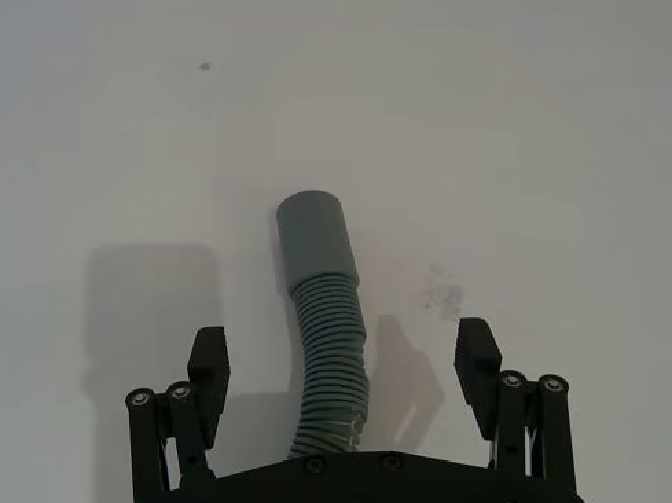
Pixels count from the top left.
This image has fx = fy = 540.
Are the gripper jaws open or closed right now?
The jaws are open, with a wide gap between them.
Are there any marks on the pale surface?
Yes, there's a small dark speck and a faint smudge on it.
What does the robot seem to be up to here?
It looks like it's lining up to grasp a ribbed grey-green tube.
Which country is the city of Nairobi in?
Nairobi is in Kenya.
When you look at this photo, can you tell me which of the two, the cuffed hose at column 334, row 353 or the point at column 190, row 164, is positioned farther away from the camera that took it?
The point at column 190, row 164.
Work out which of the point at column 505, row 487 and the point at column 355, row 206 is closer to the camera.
The point at column 505, row 487.
